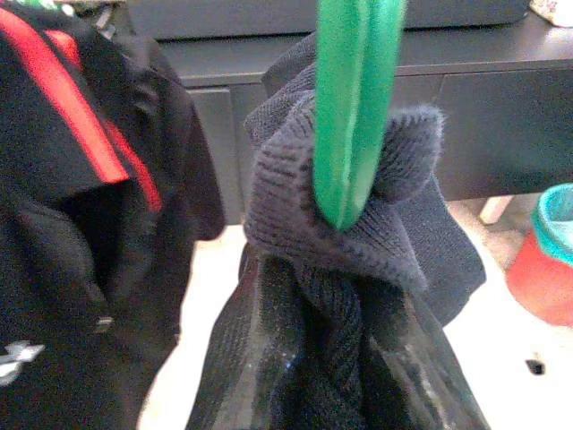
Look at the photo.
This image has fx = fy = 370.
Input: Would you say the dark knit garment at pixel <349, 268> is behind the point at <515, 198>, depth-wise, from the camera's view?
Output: no
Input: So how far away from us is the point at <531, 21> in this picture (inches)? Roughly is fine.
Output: 30
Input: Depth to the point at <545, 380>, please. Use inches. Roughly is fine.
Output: 31
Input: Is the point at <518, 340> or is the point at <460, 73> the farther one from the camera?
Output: point at <518, 340>
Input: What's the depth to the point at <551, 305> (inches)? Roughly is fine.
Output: 33
